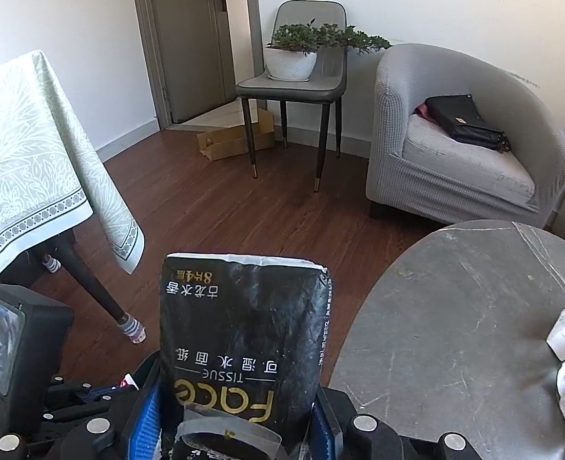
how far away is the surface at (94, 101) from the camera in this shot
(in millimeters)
1564
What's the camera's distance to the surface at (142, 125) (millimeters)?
1968
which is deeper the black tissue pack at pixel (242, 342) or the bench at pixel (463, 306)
bench
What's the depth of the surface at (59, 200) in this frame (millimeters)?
379
